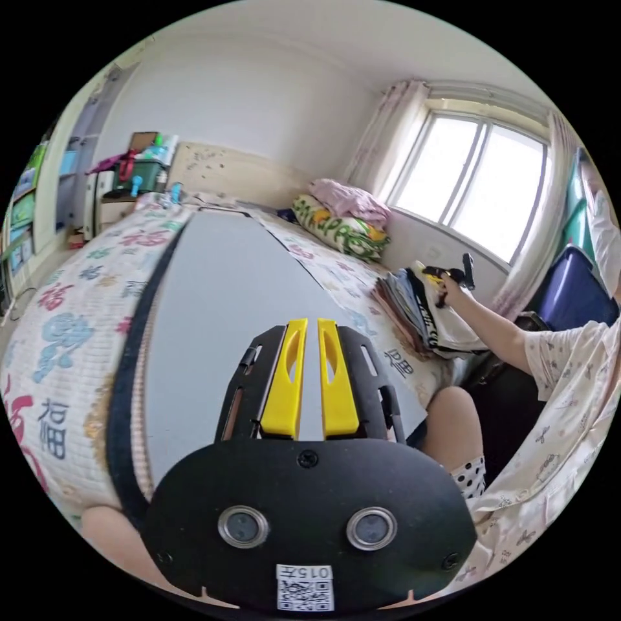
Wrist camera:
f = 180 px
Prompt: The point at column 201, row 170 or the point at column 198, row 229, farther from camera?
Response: the point at column 201, row 170

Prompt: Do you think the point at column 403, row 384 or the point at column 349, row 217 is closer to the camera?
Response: the point at column 403, row 384

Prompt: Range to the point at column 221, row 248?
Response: 80.2 centimetres

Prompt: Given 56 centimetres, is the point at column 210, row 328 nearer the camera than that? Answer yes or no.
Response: yes

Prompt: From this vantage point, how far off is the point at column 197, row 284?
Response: 51.6 centimetres

